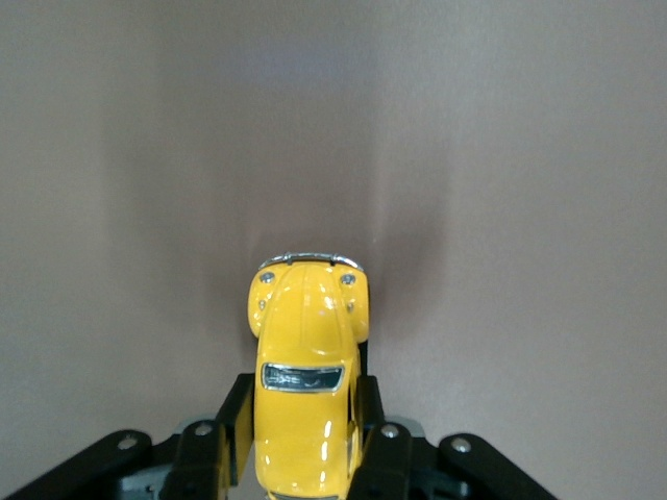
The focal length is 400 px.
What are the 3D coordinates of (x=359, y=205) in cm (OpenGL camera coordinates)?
(0.9, 1.8, -16.3)

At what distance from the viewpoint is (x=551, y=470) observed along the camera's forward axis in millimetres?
176

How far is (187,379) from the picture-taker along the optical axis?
0.180 m

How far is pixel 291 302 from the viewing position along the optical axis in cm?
13.8

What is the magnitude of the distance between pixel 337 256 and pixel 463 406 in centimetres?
8.6

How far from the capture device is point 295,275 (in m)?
0.142

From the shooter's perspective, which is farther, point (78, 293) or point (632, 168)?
point (78, 293)

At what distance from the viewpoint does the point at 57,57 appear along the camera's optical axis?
16.1 centimetres

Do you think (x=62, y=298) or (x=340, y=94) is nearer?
(x=340, y=94)

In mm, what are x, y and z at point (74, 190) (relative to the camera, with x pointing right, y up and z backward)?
(-111, 26, -169)

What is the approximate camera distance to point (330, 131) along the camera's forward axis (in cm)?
15.9

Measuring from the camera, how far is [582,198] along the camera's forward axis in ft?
0.515

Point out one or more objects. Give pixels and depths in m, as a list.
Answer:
- yellow beetle car [304,386]: 0.134 m

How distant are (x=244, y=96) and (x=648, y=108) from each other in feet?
0.506

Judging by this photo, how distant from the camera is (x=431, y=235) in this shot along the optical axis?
0.535 ft

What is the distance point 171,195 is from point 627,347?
19.9 cm

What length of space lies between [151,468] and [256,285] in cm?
6.4
